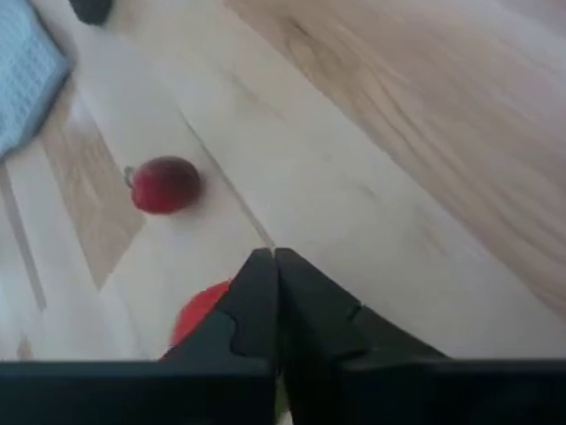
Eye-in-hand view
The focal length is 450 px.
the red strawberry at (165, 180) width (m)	0.025
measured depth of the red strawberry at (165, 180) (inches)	6.2
